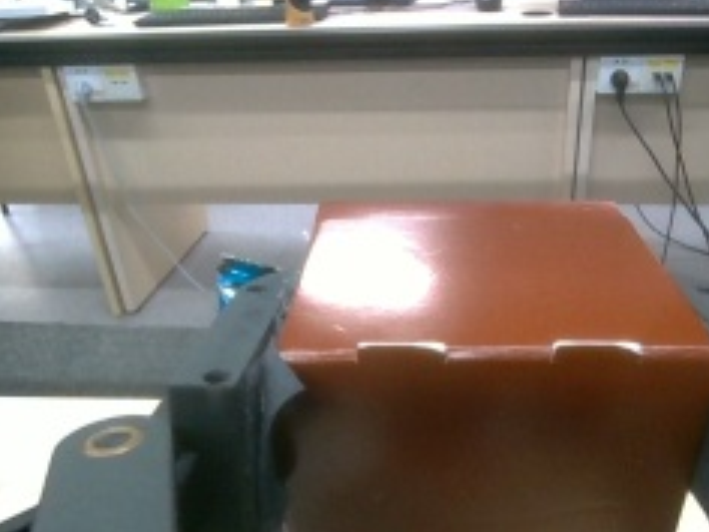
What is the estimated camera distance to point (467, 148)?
147.4 centimetres

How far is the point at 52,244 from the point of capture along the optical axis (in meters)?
2.25

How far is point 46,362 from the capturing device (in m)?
1.66

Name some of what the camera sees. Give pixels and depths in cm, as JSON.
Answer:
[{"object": "box", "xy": [500, 407], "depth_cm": 7.6}]

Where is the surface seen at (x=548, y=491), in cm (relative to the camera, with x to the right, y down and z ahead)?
(2.5, 2.9, 8.1)

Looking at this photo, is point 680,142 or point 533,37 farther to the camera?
point 680,142

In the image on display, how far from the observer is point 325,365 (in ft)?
0.24

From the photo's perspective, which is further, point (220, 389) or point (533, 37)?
point (533, 37)

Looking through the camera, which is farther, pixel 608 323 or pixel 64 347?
pixel 64 347

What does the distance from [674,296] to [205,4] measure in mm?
1903

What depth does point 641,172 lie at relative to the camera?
1.42 meters

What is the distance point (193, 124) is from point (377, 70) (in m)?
0.44

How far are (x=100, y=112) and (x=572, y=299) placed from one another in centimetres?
162.9

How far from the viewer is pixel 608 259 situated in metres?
0.09

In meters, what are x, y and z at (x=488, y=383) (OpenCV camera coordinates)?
(0.015, 0.014, 0.074)

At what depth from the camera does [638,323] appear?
0.08 meters

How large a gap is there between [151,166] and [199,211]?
1.739 ft

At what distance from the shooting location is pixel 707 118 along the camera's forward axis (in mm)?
1326
